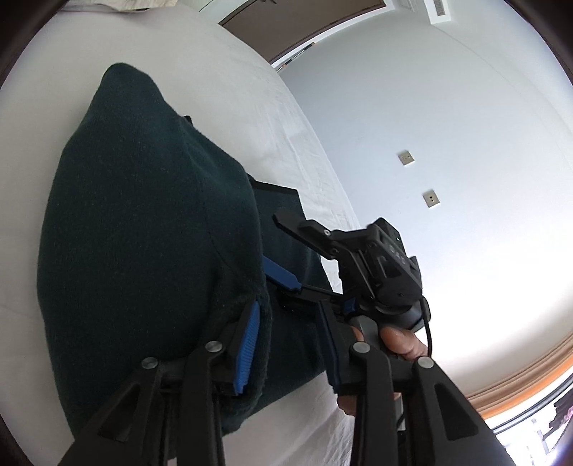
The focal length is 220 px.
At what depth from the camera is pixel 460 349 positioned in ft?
3.41

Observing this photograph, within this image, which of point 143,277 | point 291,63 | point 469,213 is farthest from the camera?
point 291,63

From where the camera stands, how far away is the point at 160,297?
9.8cm

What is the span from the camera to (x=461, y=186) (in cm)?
103.8

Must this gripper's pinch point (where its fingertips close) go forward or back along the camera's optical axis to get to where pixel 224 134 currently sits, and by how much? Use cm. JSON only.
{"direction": "forward", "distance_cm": 15.7}

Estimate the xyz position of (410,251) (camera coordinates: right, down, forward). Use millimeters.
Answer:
(784, 29, 1229)

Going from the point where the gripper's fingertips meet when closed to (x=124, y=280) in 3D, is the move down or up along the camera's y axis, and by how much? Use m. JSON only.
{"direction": "up", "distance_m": 0.019}

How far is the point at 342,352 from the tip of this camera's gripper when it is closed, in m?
0.06

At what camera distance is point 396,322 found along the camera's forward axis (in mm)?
158

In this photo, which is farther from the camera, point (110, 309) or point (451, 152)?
point (451, 152)

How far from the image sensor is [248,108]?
40.3 centimetres

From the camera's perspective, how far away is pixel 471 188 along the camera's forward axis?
1.00 metres

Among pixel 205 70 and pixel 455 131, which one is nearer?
pixel 205 70

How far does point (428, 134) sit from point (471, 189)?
1.591ft

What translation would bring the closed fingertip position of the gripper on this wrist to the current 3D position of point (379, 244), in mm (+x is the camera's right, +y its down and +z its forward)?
(62, -36, 8)

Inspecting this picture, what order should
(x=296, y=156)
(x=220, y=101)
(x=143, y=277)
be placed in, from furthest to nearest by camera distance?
1. (x=296, y=156)
2. (x=220, y=101)
3. (x=143, y=277)

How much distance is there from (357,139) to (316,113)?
0.53 m

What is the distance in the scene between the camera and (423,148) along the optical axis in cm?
118.4

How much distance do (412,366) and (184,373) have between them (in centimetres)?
8.3

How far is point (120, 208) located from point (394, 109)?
72.35 inches

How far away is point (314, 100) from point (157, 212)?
2.15 metres

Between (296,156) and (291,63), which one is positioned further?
(291,63)

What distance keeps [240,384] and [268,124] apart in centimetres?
51.2

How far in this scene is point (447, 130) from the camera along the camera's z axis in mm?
1068

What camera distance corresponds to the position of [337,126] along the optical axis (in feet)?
5.15

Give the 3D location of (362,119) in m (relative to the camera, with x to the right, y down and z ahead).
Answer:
(0.596, -1.006, 1.447)

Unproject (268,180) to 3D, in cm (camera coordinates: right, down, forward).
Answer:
(-2.9, -10.6, 33.6)
